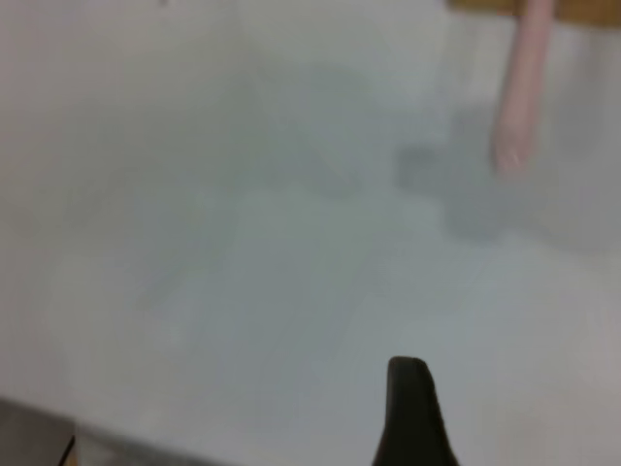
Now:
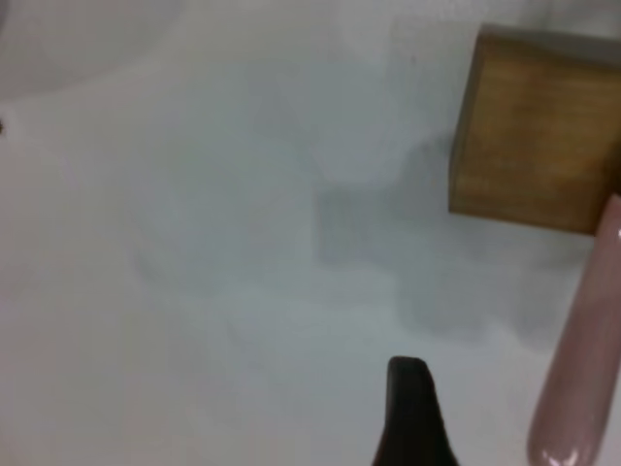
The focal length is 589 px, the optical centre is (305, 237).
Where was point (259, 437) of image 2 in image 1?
[313, 249]
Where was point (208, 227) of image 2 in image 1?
[291, 80]
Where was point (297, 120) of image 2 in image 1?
out of view
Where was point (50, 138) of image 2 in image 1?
[192, 18]
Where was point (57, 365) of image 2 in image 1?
[171, 197]
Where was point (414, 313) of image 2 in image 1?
[428, 137]
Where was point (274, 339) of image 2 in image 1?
[330, 165]
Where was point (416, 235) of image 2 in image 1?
[431, 77]
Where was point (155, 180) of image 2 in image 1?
[259, 46]
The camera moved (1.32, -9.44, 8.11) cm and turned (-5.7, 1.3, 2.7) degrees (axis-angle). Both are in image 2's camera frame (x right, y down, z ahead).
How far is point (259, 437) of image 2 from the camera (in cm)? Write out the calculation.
Match in image 1: (313, 249)
Lens distortion: small
Corrected for the turn = (313, 249) rotated by (5.7, -1.3, -2.7) degrees = (299, 190)
Shift in y = 190 − 437 = -247 px
Pixels from centre = 190 − 237 = -47 px
Depth = (focal length × move down − pixels from centre × move ahead) ÷ shift = (589 × (-9.44) − (-47) × 8.11) ÷ (-247) = (-5560.16 − (-381.17)) ÷ (-247) = -5178.99 ÷ (-247) = 21.0 cm
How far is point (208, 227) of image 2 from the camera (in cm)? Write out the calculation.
Match in image 1: (291, 80)
Lens distortion: small
Corrected for the turn = (291, 80) rotated by (5.7, -1.3, -2.7) degrees = (268, 16)
Shift in y = 16 − 227 = -211 px
Pixels from centre = 16 − 237 = -221 px
Depth = (focal length × move down − pixels from centre × move ahead) ÷ shift = (589 × (-9.44) − (-221) × 8.11) ÷ (-211) = (-5560.16 − (-1792.31)) ÷ (-211) = -3767.85 ÷ (-211) = 17.9 cm
